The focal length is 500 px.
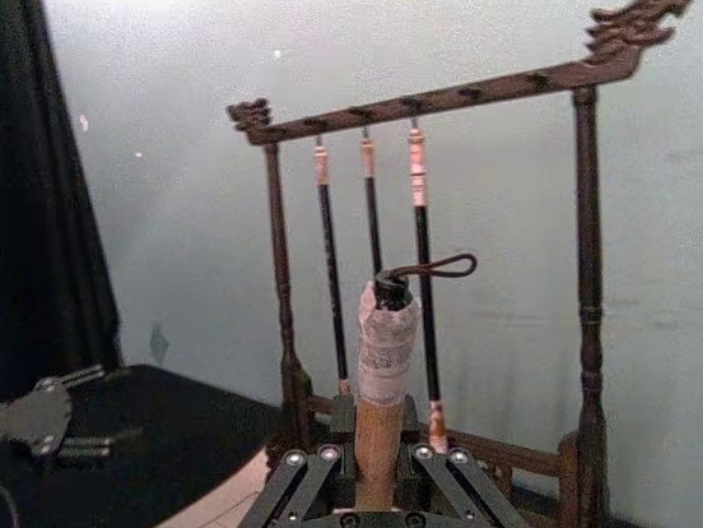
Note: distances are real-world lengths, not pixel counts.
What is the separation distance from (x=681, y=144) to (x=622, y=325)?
0.139 metres

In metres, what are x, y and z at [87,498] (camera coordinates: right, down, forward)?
(-0.275, 0.244, 0.524)

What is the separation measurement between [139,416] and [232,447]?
196 millimetres

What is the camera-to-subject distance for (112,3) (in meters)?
0.775

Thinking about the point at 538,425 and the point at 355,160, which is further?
the point at 355,160

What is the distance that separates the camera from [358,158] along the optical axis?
1.716 feet

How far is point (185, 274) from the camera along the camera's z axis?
31.29 inches

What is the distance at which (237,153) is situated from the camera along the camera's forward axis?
651 mm

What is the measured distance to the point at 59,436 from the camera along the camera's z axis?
394mm

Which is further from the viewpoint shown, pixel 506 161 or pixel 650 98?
pixel 506 161

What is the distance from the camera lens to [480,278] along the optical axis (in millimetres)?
459

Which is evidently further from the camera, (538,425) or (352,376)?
(352,376)

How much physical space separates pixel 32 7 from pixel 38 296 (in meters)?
0.544

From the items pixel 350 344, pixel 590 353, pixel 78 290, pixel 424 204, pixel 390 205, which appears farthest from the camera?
pixel 78 290

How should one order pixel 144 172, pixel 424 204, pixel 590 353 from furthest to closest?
pixel 144 172 > pixel 424 204 > pixel 590 353

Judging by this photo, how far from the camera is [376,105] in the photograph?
34.7 centimetres

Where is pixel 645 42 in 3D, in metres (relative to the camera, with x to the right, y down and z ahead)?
(0.148, -0.112, 0.248)

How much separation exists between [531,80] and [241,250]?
0.487m

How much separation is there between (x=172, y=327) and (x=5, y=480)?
1.072 feet

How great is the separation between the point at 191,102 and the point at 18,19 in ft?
1.609

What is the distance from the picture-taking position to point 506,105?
1.345ft

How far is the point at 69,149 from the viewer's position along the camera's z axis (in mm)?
942

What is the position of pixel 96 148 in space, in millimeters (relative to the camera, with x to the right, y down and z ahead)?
(-468, -212, 907)
